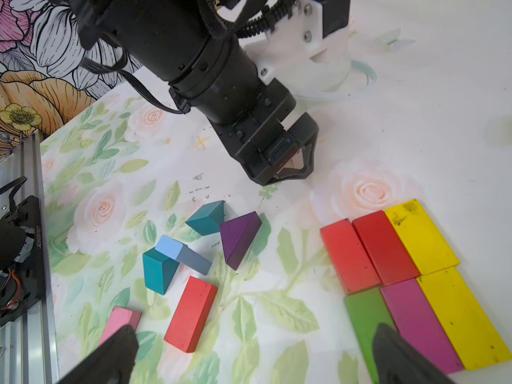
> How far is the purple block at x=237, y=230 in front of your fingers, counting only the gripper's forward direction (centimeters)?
14.4
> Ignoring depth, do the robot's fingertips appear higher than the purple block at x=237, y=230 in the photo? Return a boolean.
false
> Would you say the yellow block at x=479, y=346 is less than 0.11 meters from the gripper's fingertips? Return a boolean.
false
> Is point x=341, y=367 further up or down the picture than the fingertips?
down
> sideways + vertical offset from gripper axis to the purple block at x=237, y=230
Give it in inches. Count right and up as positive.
[-0.7, -2.0]
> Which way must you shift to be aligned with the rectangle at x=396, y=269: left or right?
right
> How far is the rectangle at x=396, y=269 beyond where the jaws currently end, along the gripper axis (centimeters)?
9.3
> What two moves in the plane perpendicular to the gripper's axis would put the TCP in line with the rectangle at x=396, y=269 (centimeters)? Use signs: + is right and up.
[11.9, -5.2]
